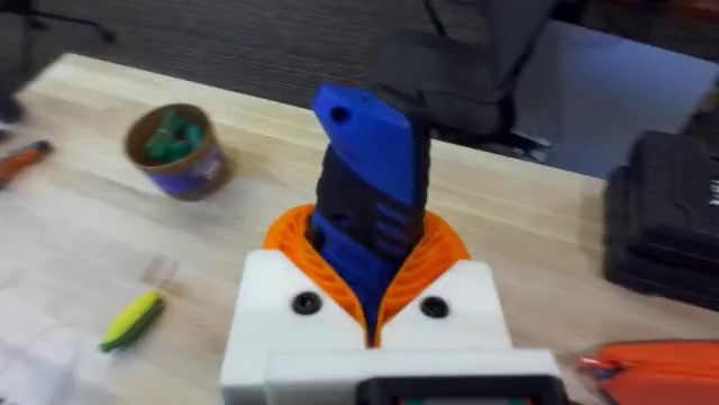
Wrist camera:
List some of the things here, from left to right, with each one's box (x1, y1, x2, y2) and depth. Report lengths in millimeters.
1. orange black tool: [0, 141, 53, 189], 740 mm
2. yellow green marker: [99, 291, 165, 352], 547 mm
3. cardboard container: [125, 105, 230, 200], 649 mm
4. green plastic piece: [145, 109, 178, 160], 626 mm
5. green plastic piece: [165, 141, 193, 163], 634 mm
6. green plastic piece: [185, 124, 203, 150], 658 mm
7. black office chair: [372, 0, 556, 161], 1432 mm
8. orange black tool: [579, 341, 719, 405], 411 mm
9. black plastic case: [603, 133, 719, 310], 479 mm

